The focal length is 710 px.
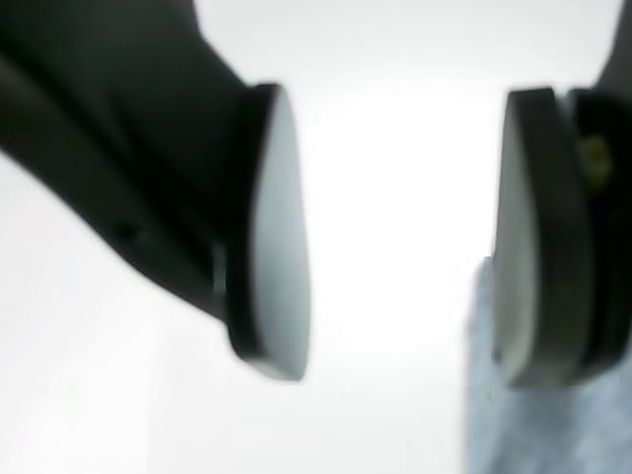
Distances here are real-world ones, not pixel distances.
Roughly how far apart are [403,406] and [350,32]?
0.125m

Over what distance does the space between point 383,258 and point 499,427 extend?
0.221ft

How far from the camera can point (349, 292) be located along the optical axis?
249 mm

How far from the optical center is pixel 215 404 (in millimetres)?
309

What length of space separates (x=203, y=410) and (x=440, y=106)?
174 mm

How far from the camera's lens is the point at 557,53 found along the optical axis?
0.619 feet

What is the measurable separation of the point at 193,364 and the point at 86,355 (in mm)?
90

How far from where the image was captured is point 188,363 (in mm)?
321

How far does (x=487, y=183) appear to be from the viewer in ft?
0.676

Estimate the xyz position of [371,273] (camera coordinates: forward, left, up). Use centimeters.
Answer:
(24.2, -1.8, -1.2)

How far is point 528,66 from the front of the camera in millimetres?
195

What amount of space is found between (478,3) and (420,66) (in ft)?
0.085

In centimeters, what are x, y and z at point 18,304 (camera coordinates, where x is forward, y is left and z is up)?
(43.3, 16.7, -3.9)

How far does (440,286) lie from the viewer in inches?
8.71

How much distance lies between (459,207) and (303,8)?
94mm

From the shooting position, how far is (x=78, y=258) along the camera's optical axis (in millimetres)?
381

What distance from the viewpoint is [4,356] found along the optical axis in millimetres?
450

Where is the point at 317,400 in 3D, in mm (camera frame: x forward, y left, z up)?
(264, 0, -61)
